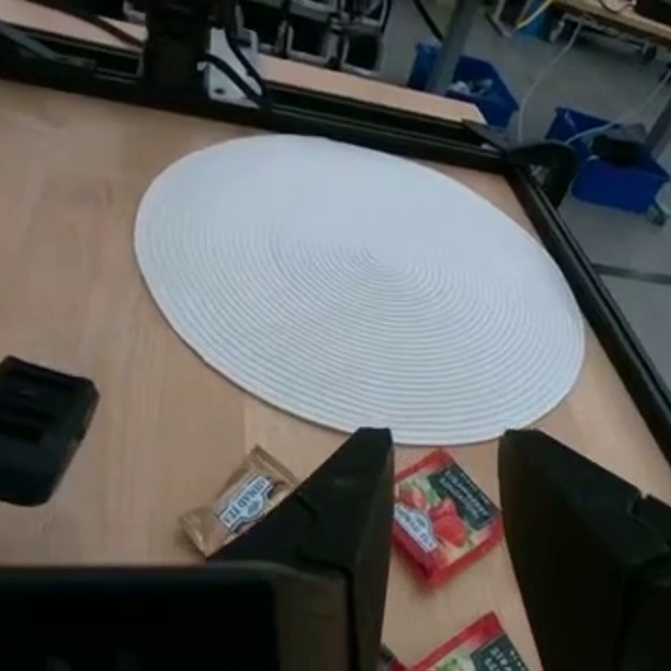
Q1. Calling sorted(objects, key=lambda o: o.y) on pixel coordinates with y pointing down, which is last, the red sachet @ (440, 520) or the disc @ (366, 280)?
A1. the red sachet

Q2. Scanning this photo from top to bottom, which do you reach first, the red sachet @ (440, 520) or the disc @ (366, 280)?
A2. the disc

